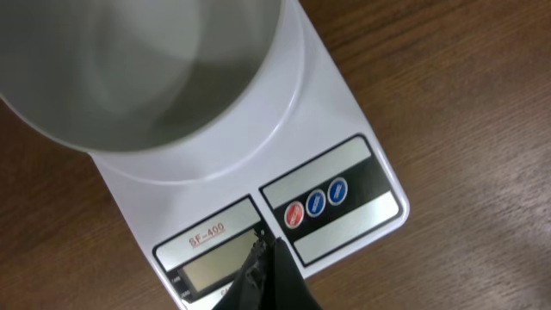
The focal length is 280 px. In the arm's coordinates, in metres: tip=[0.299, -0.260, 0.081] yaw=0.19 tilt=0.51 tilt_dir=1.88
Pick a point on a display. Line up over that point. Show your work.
Display: pixel (215, 266)
Spot straight below the gripper: (281, 218)
Error right in the picture ≈ -0.039 m
Error up in the picture ≈ -0.029 m
Picture right, in the arm's axes = (cos(yaw), sin(yaw)) = (cos(0.19), sin(0.19)) = (0.982, 0.189)
Picture up, in the arm's axes = (-sin(yaw), cos(yaw)) = (-0.189, 0.982)
Move = error right * picture right + error up * picture up = -0.039 * (0.982, 0.189) + (-0.029) * (-0.189, 0.982) = (-0.033, -0.036) m
Target = tip + move = (0.299, -0.260) + (-0.033, -0.036) = (0.266, -0.296) m
Length of the move = sqrt((-0.033)^2 + (-0.036)^2) = 0.049 m
Already lined up (within 0.02 m)? 0.049 >= 0.02, so no
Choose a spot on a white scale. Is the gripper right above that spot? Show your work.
White scale: pixel (281, 173)
Spot straight below the gripper: (281, 218)
Error right in the picture ≈ 0.000 m
Error up in the picture ≈ 0.026 m
Picture right, in the arm's axes = (cos(yaw), sin(yaw)) = (cos(0.19), sin(0.19)) = (0.982, 0.189)
Picture up, in the arm's axes = (-sin(yaw), cos(yaw)) = (-0.189, 0.982)
Move = error right * picture right + error up * picture up = 0.000 * (0.982, 0.189) + 0.026 * (-0.189, 0.982) = (-0.005, 0.026) m
Target = tip + move = (0.299, -0.260) + (-0.005, 0.026) = (0.294, -0.234) m
Length of the move = sqrt((-0.005)^2 + 0.026^2) = 0.026 m
Lined up (within 0.02 m)? 0.026 >= 0.02, so no
